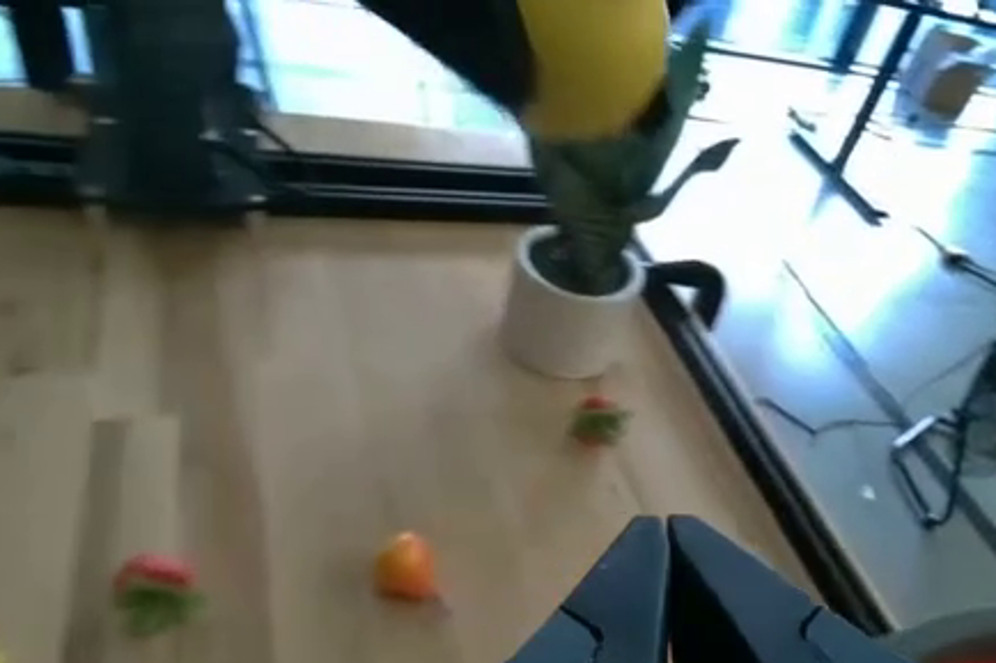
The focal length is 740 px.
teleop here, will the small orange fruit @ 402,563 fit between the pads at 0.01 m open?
no
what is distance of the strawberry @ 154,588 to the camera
approx. 0.338 m
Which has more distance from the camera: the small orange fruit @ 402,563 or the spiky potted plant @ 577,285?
the spiky potted plant
